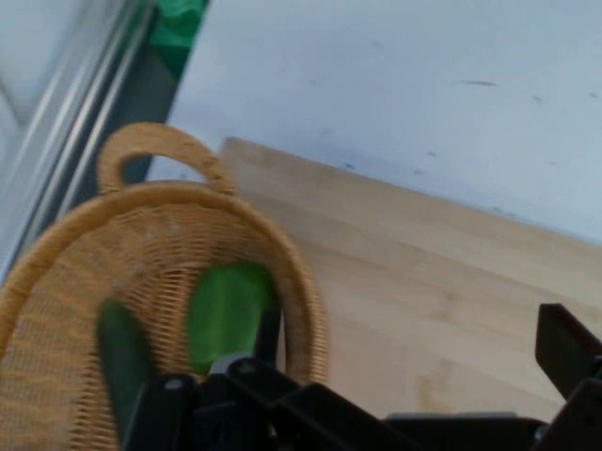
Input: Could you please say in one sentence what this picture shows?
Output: The picture shows a view from above of black gripper parts over a woven basket with green produce in it, next to a light wooden board and a white surface.
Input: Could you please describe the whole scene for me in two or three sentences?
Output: A round woven basket with a looped handle holds a long dark green item that looks like a cucumber and a brighter green one that looks like a pepper. Beside it are a light wooden board and a white surface with a few small marks. Black gripper parts reach in from the bottom of the view, and metal rails run along the left side.
Input: Is the green vegetable at (227, 309) less than 91 centimeters from the camera? (Y/N)
Output: Y
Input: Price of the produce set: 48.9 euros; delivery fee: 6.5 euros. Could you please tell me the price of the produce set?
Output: 48.9 euros
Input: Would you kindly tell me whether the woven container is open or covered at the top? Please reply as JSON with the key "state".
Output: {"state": "open"}
